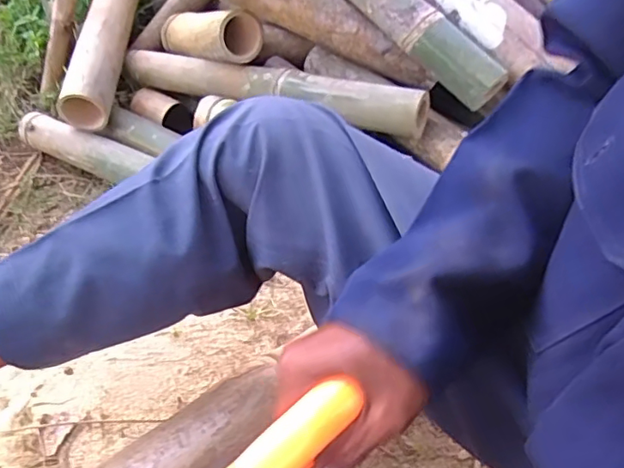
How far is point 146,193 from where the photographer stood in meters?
0.439

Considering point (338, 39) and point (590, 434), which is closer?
point (590, 434)

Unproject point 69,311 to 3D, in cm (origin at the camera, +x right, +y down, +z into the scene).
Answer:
(-20.1, 6.4, 41.6)

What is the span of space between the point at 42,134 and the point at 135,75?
0.672 feet

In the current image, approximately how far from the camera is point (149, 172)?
1.476 ft

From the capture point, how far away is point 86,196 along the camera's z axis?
87.3cm

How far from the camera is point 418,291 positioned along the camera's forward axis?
313 mm

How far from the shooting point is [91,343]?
0.454 metres

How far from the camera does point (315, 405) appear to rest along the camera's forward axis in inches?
11.94

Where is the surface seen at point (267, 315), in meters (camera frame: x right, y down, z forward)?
(-0.066, 0.116, 0.757)

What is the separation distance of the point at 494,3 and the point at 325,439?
652mm

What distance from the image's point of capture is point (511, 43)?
0.752 m

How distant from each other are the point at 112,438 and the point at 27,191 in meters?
0.486

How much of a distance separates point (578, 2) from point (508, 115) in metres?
0.070

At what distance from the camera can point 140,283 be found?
43.2cm

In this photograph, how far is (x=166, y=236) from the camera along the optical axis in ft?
1.417

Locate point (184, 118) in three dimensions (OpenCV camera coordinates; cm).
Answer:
(-23.1, -20.7, 94.9)

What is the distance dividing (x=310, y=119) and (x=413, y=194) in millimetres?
104

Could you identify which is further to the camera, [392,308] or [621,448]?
[392,308]

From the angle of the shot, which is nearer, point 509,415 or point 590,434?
point 590,434

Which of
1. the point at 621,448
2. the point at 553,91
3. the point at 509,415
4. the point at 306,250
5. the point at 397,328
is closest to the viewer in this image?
the point at 621,448

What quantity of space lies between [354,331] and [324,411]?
1.94 inches

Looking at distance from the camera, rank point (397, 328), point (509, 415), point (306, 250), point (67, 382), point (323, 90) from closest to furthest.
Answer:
1. point (397, 328)
2. point (509, 415)
3. point (306, 250)
4. point (67, 382)
5. point (323, 90)
